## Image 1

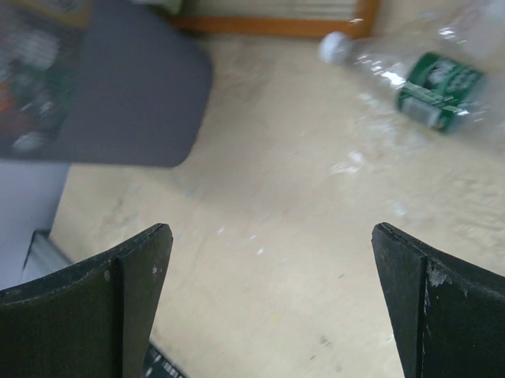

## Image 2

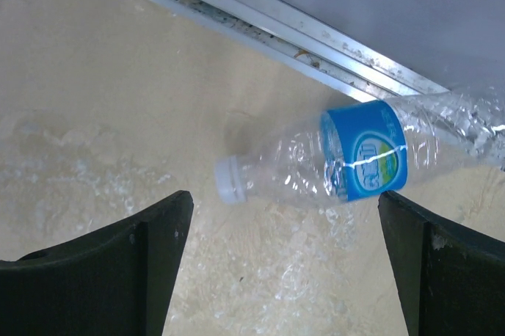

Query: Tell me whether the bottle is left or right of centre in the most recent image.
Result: right
